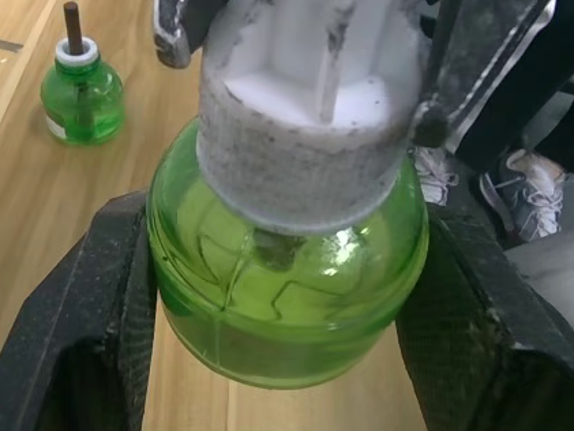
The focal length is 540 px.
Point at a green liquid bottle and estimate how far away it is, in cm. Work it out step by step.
Pixel: (287, 289)
Opposite edges: (149, 237), (412, 287)
Apparent span = sqrt((412 - 149)**2 + (287 - 237)**2) = 268 px
Actual span ~ 3.8 cm
Depth = focal length * actual span / apparent span = 540 * 3.8 / 268 = 7.7 cm
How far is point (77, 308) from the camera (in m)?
0.07
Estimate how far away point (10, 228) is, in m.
0.25
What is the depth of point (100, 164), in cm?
28.2
